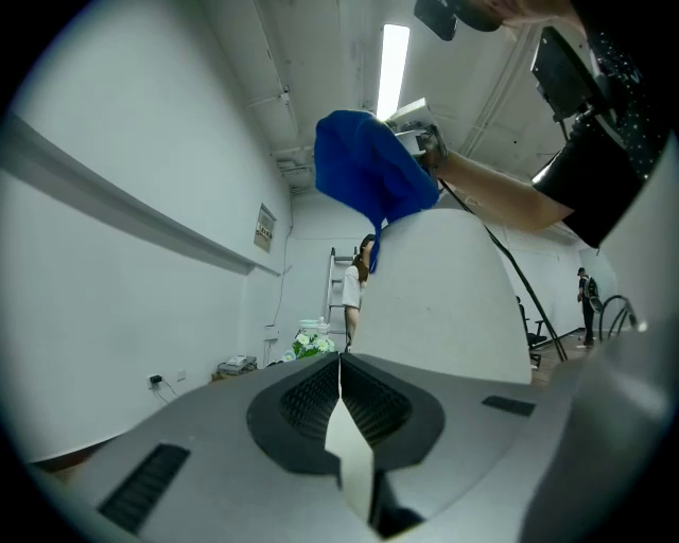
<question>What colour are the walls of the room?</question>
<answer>The walls of the room are white.</answer>
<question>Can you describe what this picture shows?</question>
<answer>A wide-angle view from a gripper shows a white-walled room with a person's arm reaching in near a blue fabric item, and other people in the background.</answer>
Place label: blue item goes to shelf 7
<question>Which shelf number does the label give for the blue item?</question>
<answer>The label says the blue item goes to shelf 7.</answer>
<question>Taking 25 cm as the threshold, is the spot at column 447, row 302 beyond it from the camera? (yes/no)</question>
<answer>no</answer>
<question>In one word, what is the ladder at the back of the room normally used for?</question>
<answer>Climbing</answer>
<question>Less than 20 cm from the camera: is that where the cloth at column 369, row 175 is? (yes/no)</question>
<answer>yes</answer>
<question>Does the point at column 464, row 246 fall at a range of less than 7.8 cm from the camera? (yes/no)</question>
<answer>no</answer>
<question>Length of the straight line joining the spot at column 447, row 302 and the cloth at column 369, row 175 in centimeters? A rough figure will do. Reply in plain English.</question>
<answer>Estimated: 13 cm.</answer>
